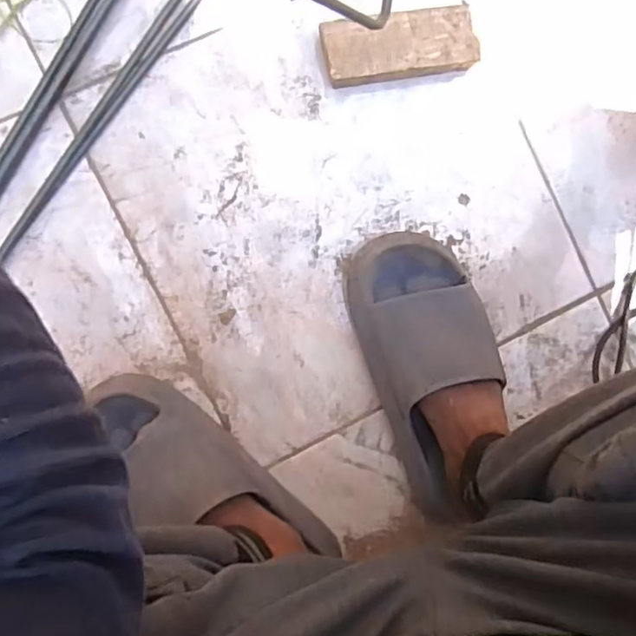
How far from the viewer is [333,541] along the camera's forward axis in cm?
63.7

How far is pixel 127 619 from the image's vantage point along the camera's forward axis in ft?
0.847

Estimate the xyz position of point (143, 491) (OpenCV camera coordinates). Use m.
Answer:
(-0.143, 0.142, 0.554)

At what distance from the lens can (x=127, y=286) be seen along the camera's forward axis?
60.7 cm

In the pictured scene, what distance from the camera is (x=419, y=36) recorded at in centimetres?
55.5

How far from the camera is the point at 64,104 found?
0.580 metres

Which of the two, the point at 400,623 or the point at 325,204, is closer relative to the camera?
the point at 400,623

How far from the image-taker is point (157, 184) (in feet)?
1.963

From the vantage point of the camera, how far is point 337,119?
0.598 meters

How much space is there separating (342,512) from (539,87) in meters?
0.477

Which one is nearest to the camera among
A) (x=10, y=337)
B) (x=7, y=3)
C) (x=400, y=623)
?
(x=10, y=337)

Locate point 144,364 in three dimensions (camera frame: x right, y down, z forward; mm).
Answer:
(-162, 42, 614)

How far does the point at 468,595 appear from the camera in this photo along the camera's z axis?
0.419 m

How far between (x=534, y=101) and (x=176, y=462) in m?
0.485

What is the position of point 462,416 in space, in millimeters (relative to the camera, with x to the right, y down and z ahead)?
(130, 86, 560)

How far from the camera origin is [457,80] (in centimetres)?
60.2

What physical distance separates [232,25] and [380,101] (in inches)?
6.30

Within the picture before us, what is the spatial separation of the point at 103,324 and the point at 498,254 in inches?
15.43

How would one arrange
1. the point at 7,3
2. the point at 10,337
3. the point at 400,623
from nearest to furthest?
the point at 10,337 → the point at 400,623 → the point at 7,3

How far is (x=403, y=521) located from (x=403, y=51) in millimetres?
463

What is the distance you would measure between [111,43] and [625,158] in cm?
52.9

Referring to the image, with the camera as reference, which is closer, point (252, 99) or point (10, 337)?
point (10, 337)

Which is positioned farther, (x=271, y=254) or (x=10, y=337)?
(x=271, y=254)
